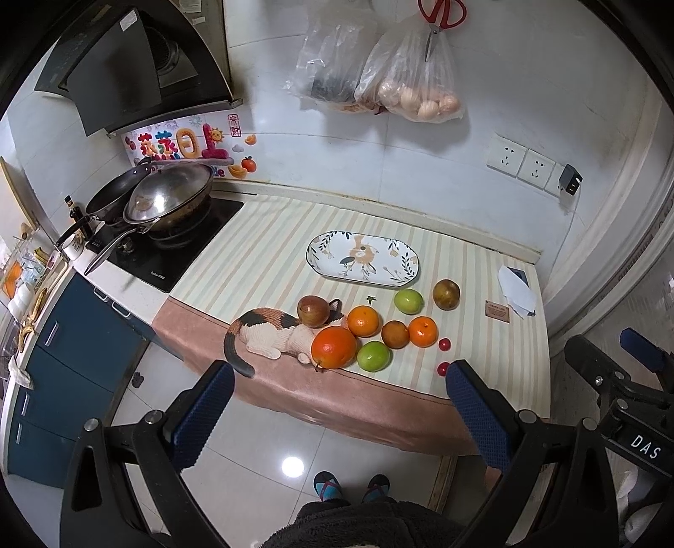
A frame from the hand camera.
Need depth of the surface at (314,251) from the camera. That's 64.3 centimeters.
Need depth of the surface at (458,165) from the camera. That's 55.6 centimeters.
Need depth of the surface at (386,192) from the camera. That's 70.2 centimeters.
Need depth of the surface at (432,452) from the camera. That's 48.6 centimeters.
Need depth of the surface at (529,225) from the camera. That's 58.8 centimeters.
